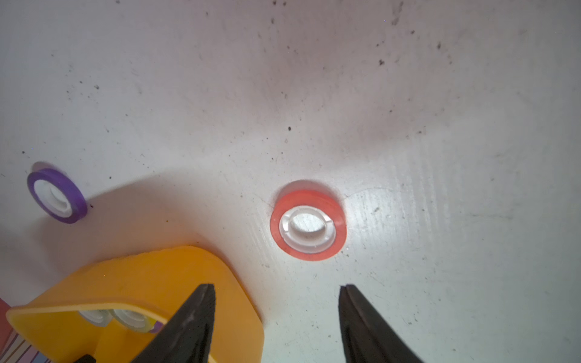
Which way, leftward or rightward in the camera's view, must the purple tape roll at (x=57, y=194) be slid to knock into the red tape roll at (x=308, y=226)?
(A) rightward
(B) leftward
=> A
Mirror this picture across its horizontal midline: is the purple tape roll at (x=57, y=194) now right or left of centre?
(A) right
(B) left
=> B
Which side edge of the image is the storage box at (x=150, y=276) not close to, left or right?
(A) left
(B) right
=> B
